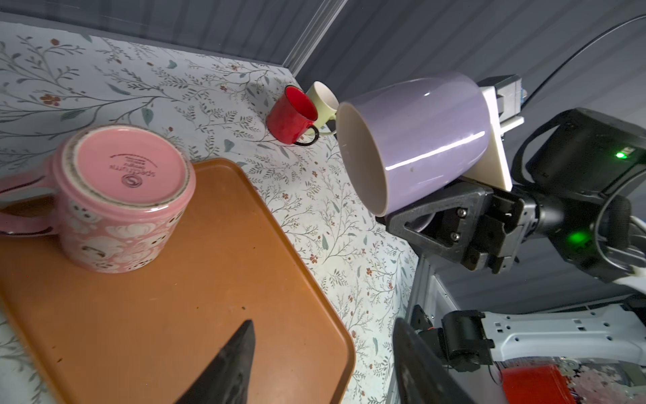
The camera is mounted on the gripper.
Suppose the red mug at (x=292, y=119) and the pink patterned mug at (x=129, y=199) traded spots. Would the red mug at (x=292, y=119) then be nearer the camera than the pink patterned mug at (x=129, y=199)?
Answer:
yes
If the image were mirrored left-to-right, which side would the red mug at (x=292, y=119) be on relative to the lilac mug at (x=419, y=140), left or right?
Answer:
right
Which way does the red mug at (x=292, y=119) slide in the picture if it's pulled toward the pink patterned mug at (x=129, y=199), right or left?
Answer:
left
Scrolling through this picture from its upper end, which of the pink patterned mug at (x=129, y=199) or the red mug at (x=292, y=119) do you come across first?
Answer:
the red mug
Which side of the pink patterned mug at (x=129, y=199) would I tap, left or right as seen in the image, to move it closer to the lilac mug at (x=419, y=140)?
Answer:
left
